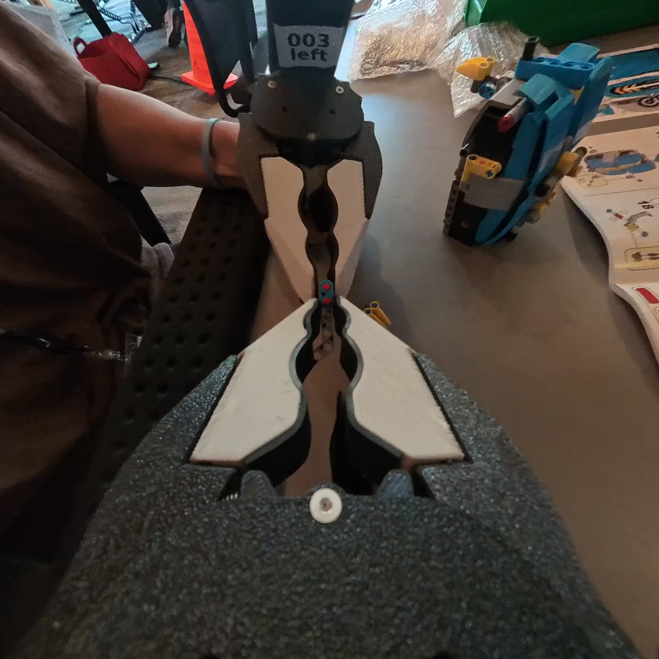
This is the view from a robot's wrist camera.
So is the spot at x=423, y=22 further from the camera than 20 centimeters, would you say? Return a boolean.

true

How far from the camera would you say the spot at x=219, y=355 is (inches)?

Looks like 9.0 inches.

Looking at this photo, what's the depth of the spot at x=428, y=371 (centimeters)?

Roughly 8.7 centimeters from the viewpoint.

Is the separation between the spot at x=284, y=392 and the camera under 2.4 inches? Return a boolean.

false

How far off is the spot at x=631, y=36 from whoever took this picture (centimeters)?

I'd say 34.8 centimeters.

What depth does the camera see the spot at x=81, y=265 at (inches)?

The camera is 12.1 inches from the spot at x=81, y=265.

